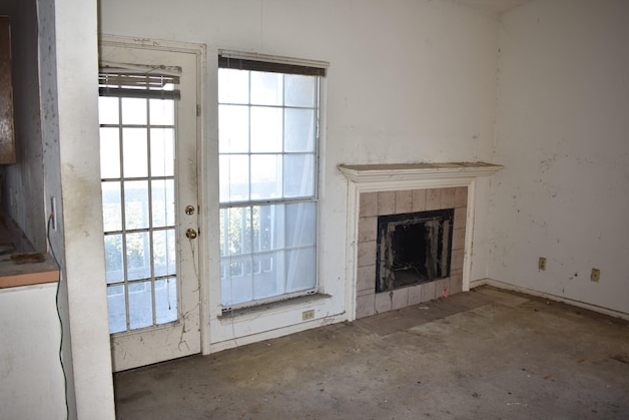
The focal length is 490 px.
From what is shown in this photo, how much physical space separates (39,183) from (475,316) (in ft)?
11.1

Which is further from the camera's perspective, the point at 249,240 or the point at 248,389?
the point at 249,240

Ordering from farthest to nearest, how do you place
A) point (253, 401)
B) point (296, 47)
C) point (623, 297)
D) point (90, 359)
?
point (623, 297) → point (296, 47) → point (253, 401) → point (90, 359)

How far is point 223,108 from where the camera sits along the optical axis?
3.14m

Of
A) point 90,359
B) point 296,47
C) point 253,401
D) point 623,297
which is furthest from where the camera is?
point 623,297

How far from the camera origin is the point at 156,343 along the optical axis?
3.11 metres

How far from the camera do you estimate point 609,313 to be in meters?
4.09

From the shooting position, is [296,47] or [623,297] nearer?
[296,47]

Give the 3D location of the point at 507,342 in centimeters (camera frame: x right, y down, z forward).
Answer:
(141, 97, 355)

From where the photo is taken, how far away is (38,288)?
1681 millimetres

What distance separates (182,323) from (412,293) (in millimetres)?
2052

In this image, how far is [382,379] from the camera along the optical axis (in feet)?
9.80

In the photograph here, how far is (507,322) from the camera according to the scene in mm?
3938

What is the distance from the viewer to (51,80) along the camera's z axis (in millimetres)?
1661

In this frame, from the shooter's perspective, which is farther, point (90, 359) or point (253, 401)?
point (253, 401)

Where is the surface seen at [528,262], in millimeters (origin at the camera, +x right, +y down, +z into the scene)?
(2037, 496, 4621)

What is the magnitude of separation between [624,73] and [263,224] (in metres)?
3.09

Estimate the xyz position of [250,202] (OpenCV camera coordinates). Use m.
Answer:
(-0.44, -0.05, 3.33)

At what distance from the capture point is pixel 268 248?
3473mm

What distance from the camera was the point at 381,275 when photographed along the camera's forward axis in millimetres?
4077

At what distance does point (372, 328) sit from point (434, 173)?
4.62 ft

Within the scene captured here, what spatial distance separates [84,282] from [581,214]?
157 inches

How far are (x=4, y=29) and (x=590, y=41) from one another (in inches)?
165
